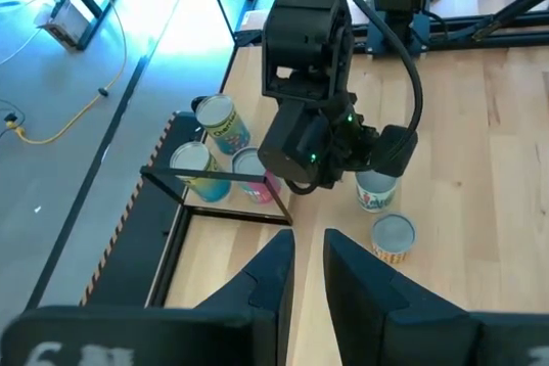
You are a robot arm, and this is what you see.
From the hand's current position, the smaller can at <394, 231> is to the right.
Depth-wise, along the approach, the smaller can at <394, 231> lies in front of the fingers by 34.4 cm.
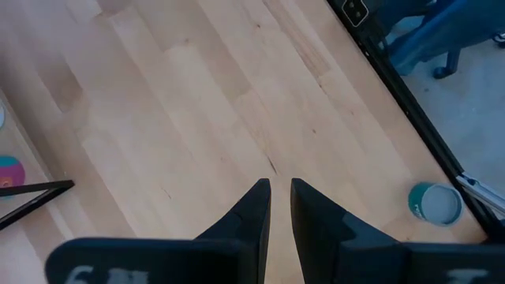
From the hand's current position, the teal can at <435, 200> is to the right.
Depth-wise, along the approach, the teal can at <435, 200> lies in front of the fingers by 23.8 cm.
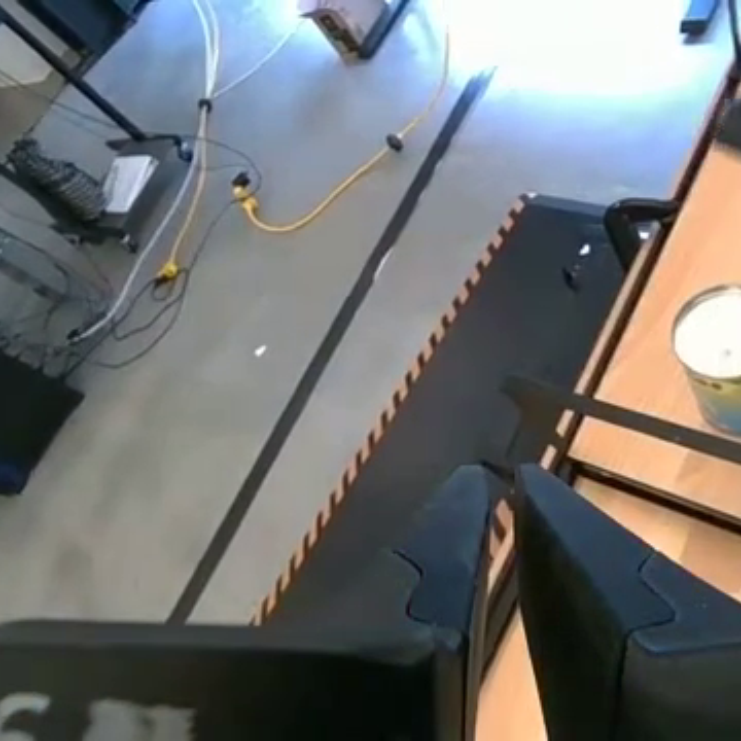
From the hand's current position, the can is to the right.
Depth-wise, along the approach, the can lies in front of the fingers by 31.1 cm.
